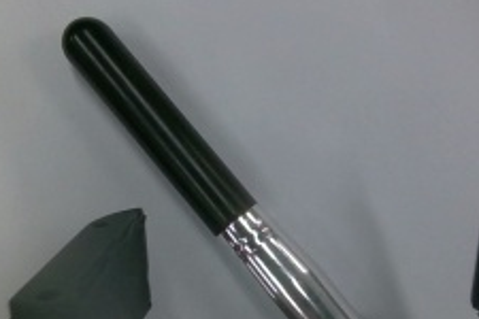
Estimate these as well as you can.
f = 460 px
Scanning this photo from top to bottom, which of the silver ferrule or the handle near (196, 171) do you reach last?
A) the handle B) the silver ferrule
B
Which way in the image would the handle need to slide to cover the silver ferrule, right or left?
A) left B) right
B
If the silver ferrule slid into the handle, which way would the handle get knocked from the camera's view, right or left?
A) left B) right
A
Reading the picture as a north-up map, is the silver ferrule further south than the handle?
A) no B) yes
B
